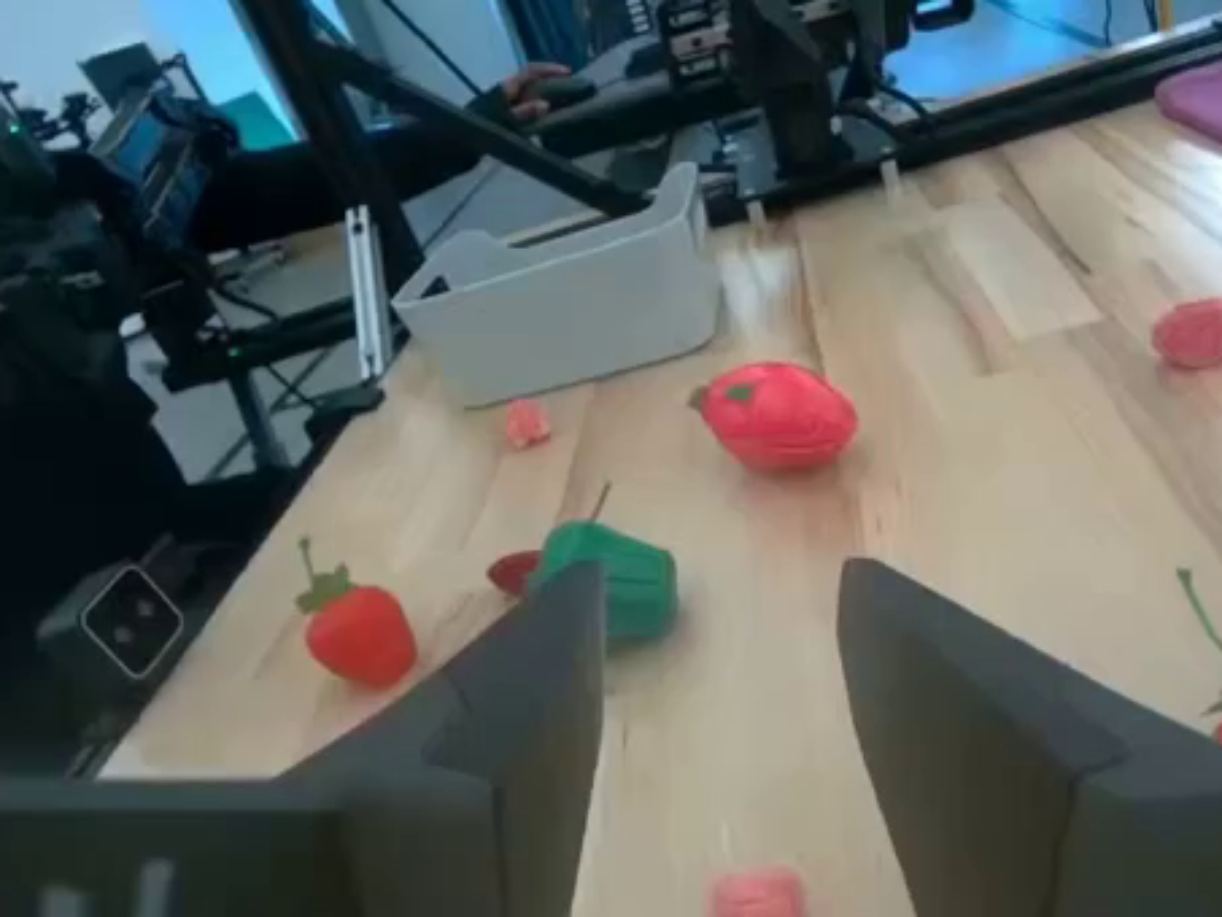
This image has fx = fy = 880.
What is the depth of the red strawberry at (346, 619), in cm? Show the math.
Real size ≈ 3.4 cm
Edges: (318, 663), (367, 588)
Apparent size = √((367 - 318)² + (663 - 588)²) = 90 px
Distance from the camera = focal length × real size / apparent size = 880 × 3.4 / 90 = 33.2 cm
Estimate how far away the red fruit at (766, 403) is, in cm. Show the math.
Real size ≈ 5.6 cm
Edges: (733, 371), (825, 462)
Apparent size = √((825 - 733)² + (462 - 371)²) = 129 px
Distance from the camera = focal length × real size / apparent size = 880 × 5.6 / 129 = 38.2 cm
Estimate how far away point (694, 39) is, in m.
0.515
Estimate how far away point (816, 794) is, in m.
0.255
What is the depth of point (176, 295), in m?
0.805
